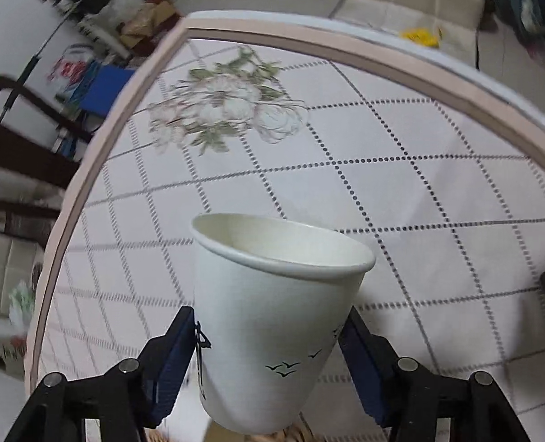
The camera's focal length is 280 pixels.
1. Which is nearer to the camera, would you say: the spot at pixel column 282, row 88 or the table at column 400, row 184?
The table at column 400, row 184
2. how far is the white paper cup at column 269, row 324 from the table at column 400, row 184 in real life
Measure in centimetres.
16.7 cm
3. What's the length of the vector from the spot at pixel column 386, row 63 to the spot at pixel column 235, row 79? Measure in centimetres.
15.5 cm
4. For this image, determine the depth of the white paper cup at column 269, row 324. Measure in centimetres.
7.9 cm
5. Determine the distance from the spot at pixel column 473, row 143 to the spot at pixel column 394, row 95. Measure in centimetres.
8.1 cm
